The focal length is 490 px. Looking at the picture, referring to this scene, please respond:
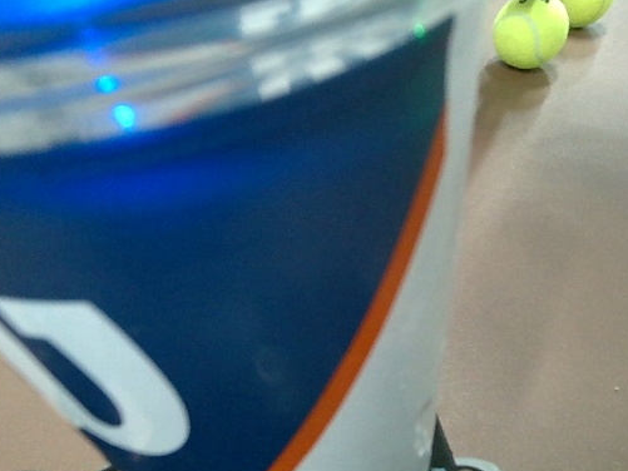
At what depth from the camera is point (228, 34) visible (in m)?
0.058

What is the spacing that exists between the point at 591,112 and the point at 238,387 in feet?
1.446

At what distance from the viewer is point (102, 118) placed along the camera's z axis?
0.052 metres

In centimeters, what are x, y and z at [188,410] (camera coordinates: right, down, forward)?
(-1.9, 2.7, 7.5)

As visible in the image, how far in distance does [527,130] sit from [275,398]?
0.383 metres

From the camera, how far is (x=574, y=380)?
0.752 ft

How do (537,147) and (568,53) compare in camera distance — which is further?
(568,53)

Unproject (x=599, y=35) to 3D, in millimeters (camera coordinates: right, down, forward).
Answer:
(312, -219, 520)

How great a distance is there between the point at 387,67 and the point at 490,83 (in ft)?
1.460

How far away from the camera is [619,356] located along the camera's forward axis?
0.237 m

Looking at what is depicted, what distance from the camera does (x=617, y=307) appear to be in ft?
0.851

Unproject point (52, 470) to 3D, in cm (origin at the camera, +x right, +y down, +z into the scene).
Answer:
(-11.3, 10.2, 21.1)

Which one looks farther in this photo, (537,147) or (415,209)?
(537,147)

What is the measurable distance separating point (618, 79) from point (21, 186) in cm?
53.2

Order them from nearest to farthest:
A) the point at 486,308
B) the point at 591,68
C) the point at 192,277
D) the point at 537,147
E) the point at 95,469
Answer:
the point at 192,277, the point at 95,469, the point at 486,308, the point at 537,147, the point at 591,68

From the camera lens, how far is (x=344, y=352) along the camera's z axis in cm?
6.3

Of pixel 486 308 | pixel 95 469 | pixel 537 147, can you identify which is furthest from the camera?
pixel 537 147

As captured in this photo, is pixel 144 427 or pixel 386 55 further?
pixel 144 427

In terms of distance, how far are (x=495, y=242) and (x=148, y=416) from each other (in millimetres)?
267

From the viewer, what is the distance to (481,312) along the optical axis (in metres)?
0.263

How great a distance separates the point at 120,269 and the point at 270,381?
29 millimetres

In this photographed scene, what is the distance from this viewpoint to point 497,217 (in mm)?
318

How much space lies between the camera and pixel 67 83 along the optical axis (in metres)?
0.055
